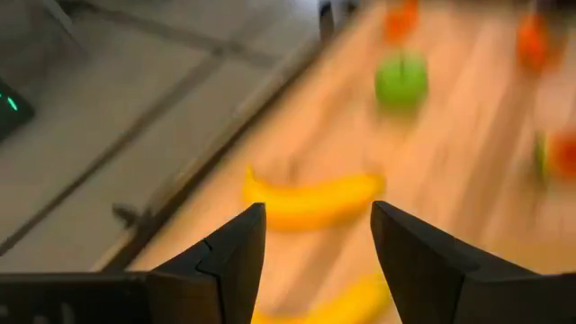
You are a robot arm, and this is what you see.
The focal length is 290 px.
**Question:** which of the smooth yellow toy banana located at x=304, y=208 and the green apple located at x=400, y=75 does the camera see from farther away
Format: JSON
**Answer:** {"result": "green apple"}

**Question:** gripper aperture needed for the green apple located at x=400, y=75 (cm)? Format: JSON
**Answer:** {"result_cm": 7.2}

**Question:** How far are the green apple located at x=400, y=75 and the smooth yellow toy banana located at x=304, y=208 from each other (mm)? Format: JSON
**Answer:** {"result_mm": 240}

